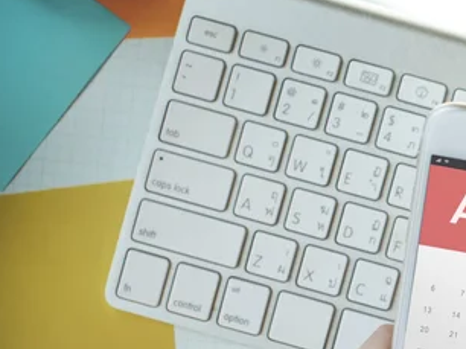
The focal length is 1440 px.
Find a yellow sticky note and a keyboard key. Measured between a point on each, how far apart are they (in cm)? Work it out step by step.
Yellow sticky note: at (49, 297), depth: about 53.6 cm
Keyboard key: at (189, 233), depth: about 52.0 cm
Difference in the image plane: about 5.9 cm
Depth difference = 53.6 - 52.0 = 1.6 cm
Distance = sqrt(difference in the image plane^2 + depth difference^2) = sqrt(5.9^2 + 1.6^2) = 6.1 cm
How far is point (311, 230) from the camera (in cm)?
51.8
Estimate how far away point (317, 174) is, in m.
0.518
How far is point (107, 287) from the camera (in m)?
0.523
